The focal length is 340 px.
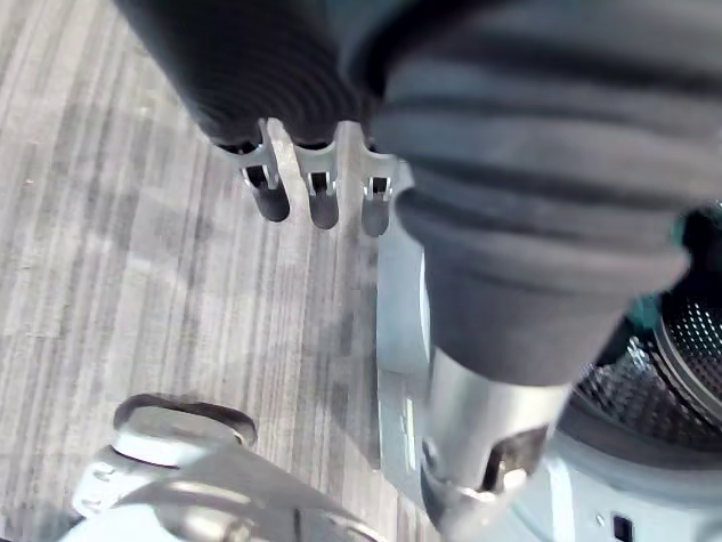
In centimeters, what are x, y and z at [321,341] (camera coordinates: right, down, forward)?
(-7.1, 12.6, 60.7)

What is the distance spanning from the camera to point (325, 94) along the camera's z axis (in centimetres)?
6.6

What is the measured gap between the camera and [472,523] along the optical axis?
0.100m

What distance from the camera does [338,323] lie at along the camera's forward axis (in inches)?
24.50

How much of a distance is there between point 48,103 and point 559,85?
736mm

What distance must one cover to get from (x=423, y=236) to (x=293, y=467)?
61.1 cm

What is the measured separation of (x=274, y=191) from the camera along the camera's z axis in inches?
6.45

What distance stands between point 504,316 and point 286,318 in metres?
0.563

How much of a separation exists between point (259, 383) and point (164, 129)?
44.5 cm

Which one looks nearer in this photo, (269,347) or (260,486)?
(260,486)

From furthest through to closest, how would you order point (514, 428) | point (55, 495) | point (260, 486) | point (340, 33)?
point (55, 495)
point (260, 486)
point (514, 428)
point (340, 33)

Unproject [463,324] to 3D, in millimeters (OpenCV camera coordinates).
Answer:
(19, 10, 65)

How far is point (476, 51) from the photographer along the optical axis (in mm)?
41

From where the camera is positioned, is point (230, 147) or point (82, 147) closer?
point (230, 147)

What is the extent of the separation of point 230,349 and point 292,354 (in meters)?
0.099

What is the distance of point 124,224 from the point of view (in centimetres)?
54.2

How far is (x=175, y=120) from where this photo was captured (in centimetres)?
58.9

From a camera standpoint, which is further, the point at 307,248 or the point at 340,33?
the point at 307,248

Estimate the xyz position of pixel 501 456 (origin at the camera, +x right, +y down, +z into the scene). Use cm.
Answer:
(3.6, 4.8, 8.7)

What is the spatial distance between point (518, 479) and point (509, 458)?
1.6 cm

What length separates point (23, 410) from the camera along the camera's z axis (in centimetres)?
46.6

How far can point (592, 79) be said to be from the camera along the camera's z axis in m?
0.039

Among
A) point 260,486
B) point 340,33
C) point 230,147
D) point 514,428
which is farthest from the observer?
point 260,486
